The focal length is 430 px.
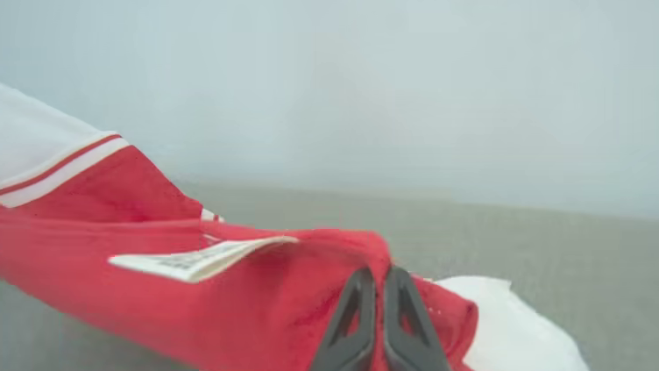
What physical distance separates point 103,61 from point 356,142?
375mm

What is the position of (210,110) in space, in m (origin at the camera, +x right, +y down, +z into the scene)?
(-0.162, -0.101, 0.641)

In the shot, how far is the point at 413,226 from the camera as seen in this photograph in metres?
0.298

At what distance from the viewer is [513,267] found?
0.249m

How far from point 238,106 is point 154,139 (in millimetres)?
179

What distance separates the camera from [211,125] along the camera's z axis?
2.153 ft

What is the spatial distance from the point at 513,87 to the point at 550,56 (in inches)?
1.91

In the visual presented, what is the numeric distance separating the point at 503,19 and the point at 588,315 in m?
0.327

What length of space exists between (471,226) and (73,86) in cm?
66.7

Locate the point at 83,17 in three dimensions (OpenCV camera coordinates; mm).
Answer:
(-321, -219, 635)

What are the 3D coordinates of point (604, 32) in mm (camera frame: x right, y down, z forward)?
(267, -152, 400)

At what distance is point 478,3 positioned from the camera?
0.434m

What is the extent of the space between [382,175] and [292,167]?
0.446 ft

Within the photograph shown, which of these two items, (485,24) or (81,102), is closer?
(485,24)

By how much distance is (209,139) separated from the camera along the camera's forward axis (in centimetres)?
67.1

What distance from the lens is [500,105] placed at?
47.9cm

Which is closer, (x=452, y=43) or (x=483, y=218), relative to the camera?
(x=483, y=218)

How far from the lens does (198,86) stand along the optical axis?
2.049 ft

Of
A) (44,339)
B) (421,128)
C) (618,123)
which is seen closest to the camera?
(44,339)

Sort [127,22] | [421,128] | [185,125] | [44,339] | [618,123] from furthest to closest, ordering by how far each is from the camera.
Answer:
[185,125]
[127,22]
[421,128]
[618,123]
[44,339]

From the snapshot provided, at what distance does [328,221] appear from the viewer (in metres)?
0.331

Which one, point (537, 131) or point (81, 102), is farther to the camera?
point (81, 102)

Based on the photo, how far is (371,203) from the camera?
33.2 centimetres
